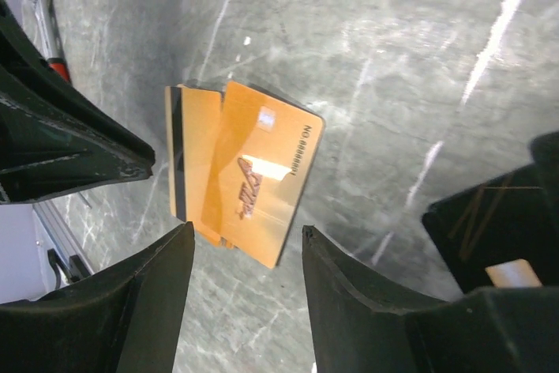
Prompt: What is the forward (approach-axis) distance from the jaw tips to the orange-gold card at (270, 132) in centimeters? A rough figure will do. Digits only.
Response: 4

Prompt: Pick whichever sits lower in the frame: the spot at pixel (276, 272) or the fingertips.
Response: the spot at pixel (276, 272)

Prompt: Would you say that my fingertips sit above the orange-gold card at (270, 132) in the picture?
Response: no

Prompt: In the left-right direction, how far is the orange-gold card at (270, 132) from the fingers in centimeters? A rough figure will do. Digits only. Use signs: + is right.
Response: 1

